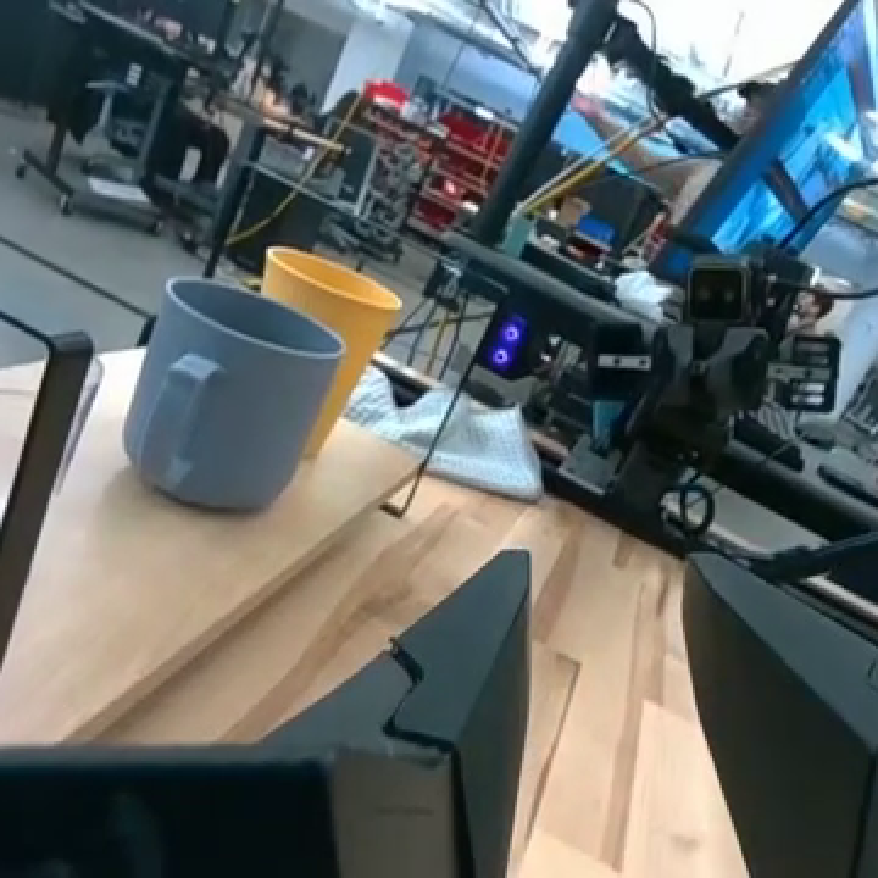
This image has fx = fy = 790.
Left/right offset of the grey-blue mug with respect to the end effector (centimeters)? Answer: 14 cm to the left
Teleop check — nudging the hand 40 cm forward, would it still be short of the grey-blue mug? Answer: no
